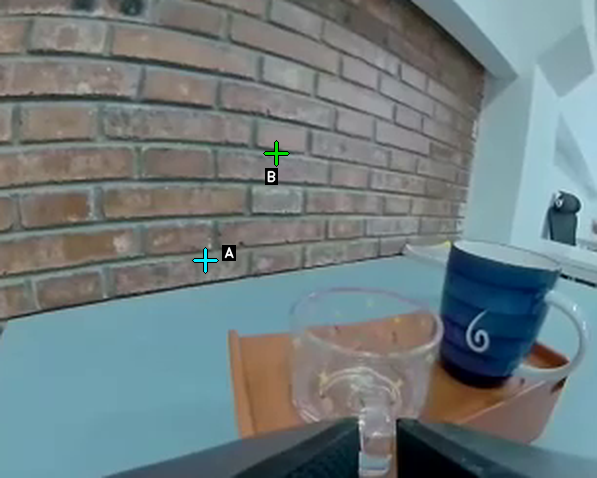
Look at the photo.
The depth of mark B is 55.7 centimeters.
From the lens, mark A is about 52.3 centimeters away.
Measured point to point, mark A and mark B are 23.0 centimeters apart.
